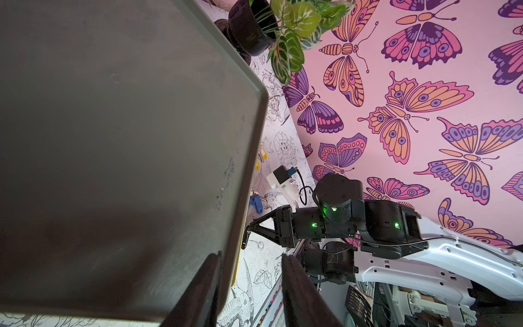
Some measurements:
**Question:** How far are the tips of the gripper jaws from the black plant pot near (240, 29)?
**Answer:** 36 cm

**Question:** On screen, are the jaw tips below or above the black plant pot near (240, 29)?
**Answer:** below

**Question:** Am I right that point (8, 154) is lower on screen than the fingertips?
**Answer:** no

